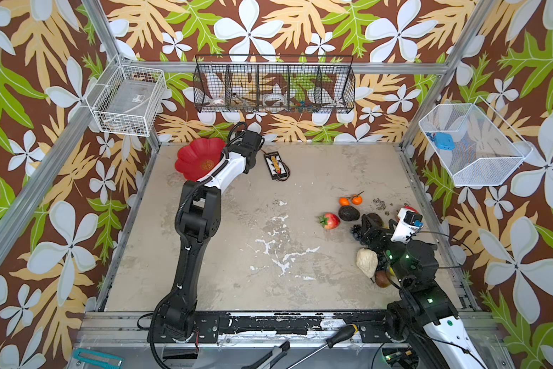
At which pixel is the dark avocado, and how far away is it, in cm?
(348, 213), 94.3 cm
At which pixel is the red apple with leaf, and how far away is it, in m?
(329, 221), 0.930 m
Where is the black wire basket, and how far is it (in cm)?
(295, 84), 98.5 cm
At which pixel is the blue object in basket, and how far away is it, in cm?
(443, 141), 87.2 cm
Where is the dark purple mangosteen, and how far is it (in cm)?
(375, 218), 93.4 cm
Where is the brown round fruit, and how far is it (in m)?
(382, 280), 0.804 m
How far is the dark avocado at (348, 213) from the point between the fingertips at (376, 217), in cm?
16.5
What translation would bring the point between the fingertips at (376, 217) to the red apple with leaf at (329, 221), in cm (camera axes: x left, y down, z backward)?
10.7, 4.0, -14.8
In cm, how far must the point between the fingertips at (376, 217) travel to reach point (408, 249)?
20.4
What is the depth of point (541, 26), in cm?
63.5
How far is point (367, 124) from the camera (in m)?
1.178
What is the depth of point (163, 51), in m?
0.912
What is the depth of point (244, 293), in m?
0.828
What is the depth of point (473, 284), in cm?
87.5
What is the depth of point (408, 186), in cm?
108.6
